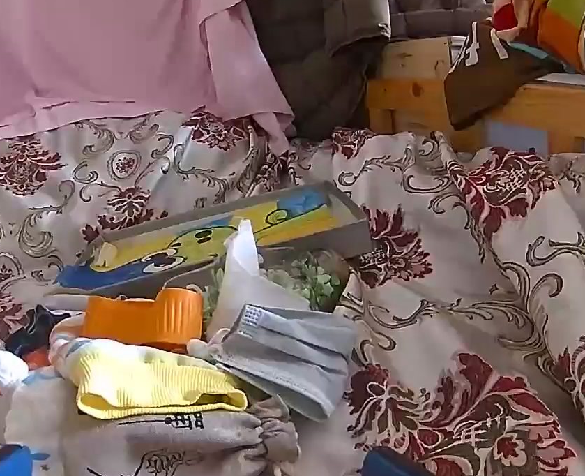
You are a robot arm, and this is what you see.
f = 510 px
How much distance separates the camera from the drawstring linen bag at x=184, y=462? Roughly is fine. Use a full sentence.
The drawstring linen bag at x=184, y=462 appears at a camera distance of 28 cm.
What's the camera's distance to the yellow sock at x=156, y=389? Roughly is fine. Use a full sentence.
The distance from the camera to the yellow sock at x=156, y=389 is 29 cm.
depth of the grey face mask at x=287, y=357
Roughly is fine. Use a full sentence.
The grey face mask at x=287, y=357 appears at a camera distance of 34 cm.
